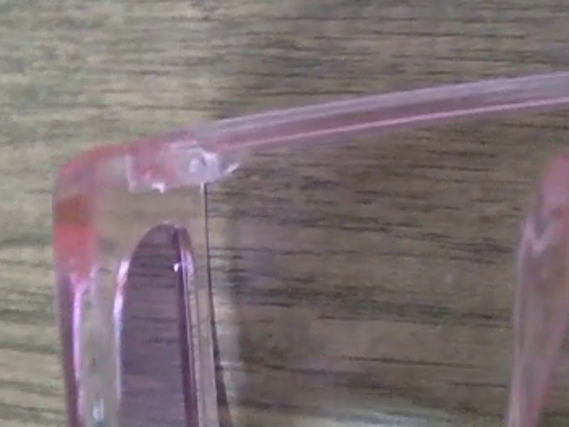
range to the point at (560, 376):
0.090 m
distance camera to the point at (543, 279):
0.090 m
the point at (503, 67) observed depth:
0.089 m
range the point at (86, 130) to the point at (147, 52):
0.017 m
sensor-to-point at (374, 248) distance:
0.097 m
the point at (147, 52) depth (from camera):
0.105 m
